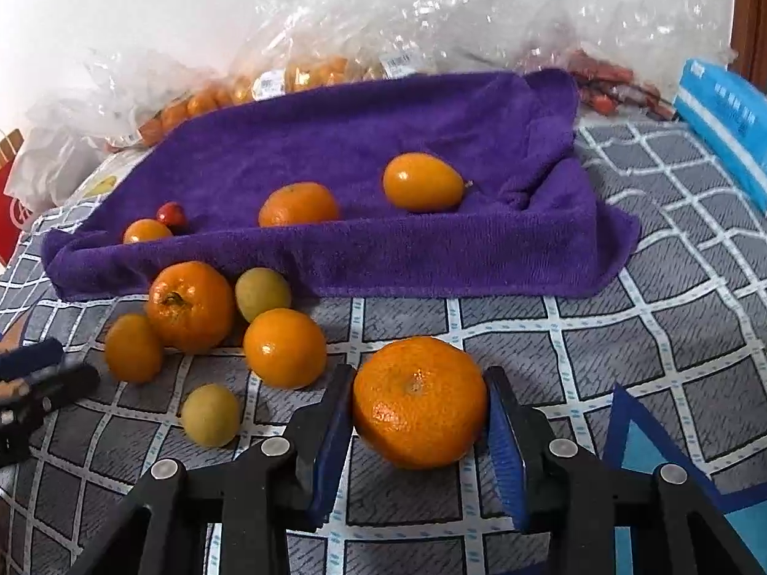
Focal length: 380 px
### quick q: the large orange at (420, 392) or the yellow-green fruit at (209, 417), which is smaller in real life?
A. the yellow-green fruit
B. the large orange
A.

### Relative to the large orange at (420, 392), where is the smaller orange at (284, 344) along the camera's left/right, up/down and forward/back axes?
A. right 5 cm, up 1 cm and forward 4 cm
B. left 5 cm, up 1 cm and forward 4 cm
B.

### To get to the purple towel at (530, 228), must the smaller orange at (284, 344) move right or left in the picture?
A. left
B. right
B.

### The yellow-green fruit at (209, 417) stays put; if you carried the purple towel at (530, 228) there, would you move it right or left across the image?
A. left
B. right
A.

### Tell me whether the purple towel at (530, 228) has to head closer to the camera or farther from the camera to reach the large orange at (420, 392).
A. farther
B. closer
B.

